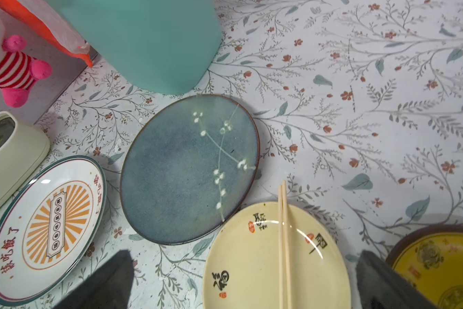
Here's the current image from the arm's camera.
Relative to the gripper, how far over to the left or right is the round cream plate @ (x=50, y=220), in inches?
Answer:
Left by 12.4 inches.
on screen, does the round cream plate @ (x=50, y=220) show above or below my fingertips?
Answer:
Above.
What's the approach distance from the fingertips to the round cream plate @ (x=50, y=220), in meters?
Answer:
0.205 meters.
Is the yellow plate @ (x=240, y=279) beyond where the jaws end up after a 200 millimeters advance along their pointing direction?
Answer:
No.
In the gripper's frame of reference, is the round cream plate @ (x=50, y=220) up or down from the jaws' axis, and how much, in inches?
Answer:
Down by 7.5 inches.
